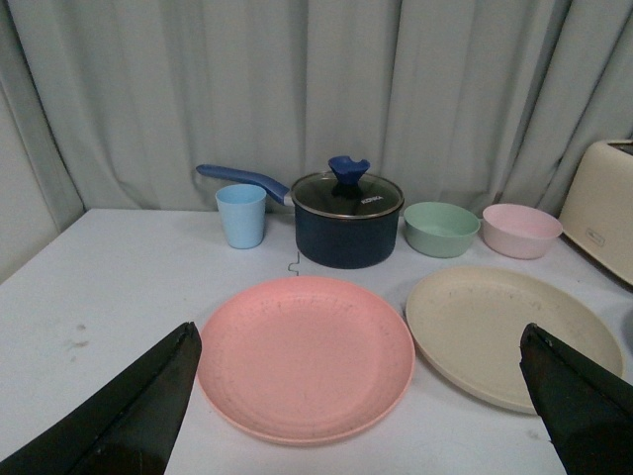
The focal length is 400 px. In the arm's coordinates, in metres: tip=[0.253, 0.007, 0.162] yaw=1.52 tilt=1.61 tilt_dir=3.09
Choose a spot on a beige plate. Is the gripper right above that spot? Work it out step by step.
Beige plate: at (504, 330)
Spot straight below the gripper: below the picture
Offset right in the picture ≈ 0.223 m
Offset up in the picture ≈ 0.280 m
Picture right, in the arm's axes = (cos(yaw), sin(yaw)) = (cos(1.52), sin(1.52)) = (0.051, 0.999)
Picture up, in the arm's axes = (-sin(yaw), cos(yaw)) = (-0.999, 0.051)
Move = offset right · picture right + offset up · picture up = 0.223 · (0.051, 0.999) + 0.280 · (-0.999, 0.051) = (-0.268, 0.237) m
New position = tip + move = (0.253, 0.007) + (-0.268, 0.237) = (-0.015, 0.244) m
Length of the move = √((-0.268)² + 0.237²) = 0.358 m
Lined up (within 0.02 m)? 0.358 ≥ 0.02, so no
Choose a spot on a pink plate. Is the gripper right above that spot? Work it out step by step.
Pink plate: at (305, 354)
Spot straight below the gripper: below the picture
Offset right in the picture ≈ -0.010 m
Offset up in the picture ≈ 0.246 m
Picture right, in the arm's axes = (cos(yaw), sin(yaw)) = (cos(1.52), sin(1.52)) = (0.051, 0.999)
Picture up, in the arm's axes = (-sin(yaw), cos(yaw)) = (-0.999, 0.051)
Move = offset right · picture right + offset up · picture up = -0.010 · (0.051, 0.999) + 0.246 · (-0.999, 0.051) = (-0.246, 0.003) m
New position = tip + move = (0.253, 0.007) + (-0.246, 0.003) = (0.007, 0.010) m
Length of the move = √((-0.246)² + 0.003²) = 0.246 m
Lined up (within 0.02 m)? 0.246 ≥ 0.02, so no
